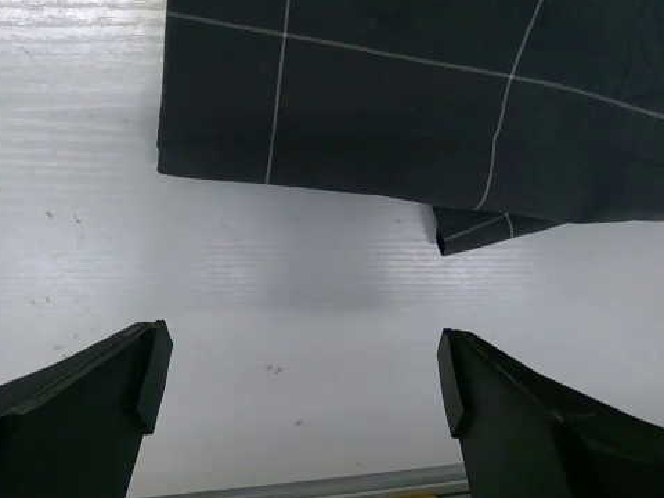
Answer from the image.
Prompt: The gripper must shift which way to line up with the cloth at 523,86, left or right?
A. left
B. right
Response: B

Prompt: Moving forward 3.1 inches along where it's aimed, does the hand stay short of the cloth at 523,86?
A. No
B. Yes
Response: B

